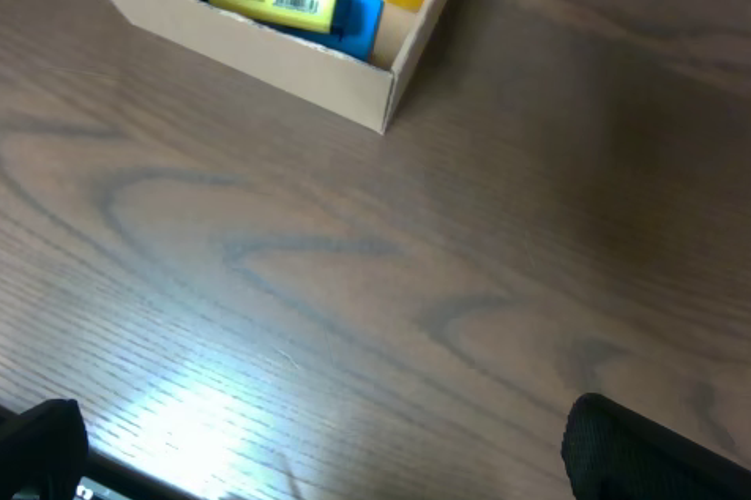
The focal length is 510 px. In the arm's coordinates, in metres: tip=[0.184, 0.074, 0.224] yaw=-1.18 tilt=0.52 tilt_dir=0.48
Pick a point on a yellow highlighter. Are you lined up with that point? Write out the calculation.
Yellow highlighter: at (297, 5)
Going straight down, the gripper lands at: (339, 334)
Gap right in the image: about -0.025 m
Gap up in the image: about 0.196 m
Image right, in the arm's axes = (cos(yaw), sin(yaw)) = (cos(-1.18), sin(-1.18)) = (0.381, -0.925)
Image up, in the arm's axes = (-sin(yaw), cos(yaw)) = (0.925, 0.381)
Move = gap right * image right + gap up * image up = -0.025 * (0.381, -0.925) + 0.196 * (0.925, 0.381) = (0.172, 0.098) m
Goal = tip + move = (0.184, 0.074) + (0.172, 0.098) = (0.356, 0.172) m
Length of the move = sqrt(0.172^2 + 0.098^2) = 0.198 m
Lined up (within 0.02 m)? 0.198 >= 0.02, so no
